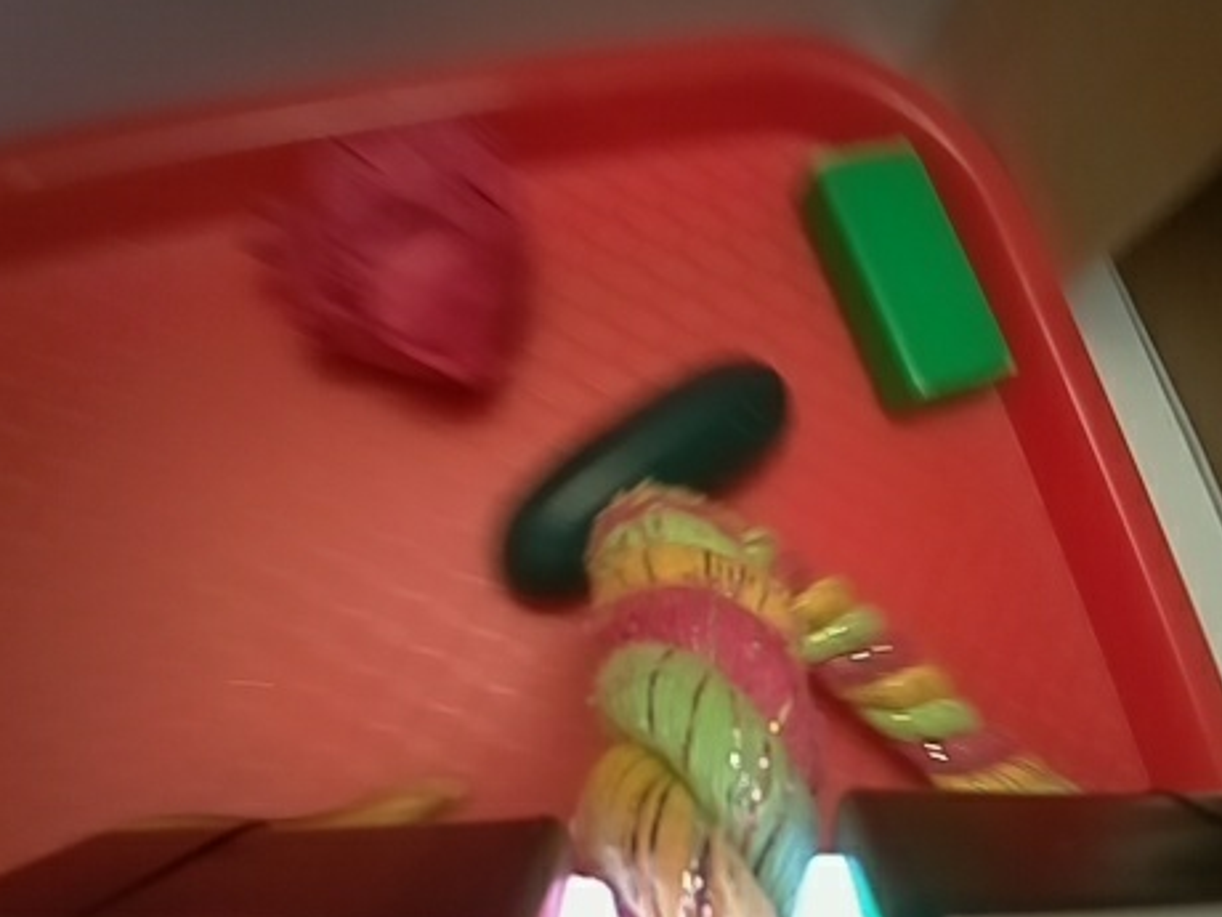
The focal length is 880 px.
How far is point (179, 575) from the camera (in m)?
0.164
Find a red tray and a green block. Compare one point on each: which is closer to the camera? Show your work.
Red tray: at (176, 554), depth ≈ 16.5 cm
Green block: at (928, 333), depth ≈ 19.7 cm
Compare the depths: 16.5 < 19.7
Closer: red tray
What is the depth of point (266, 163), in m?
0.178
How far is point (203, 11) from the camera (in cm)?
15.5
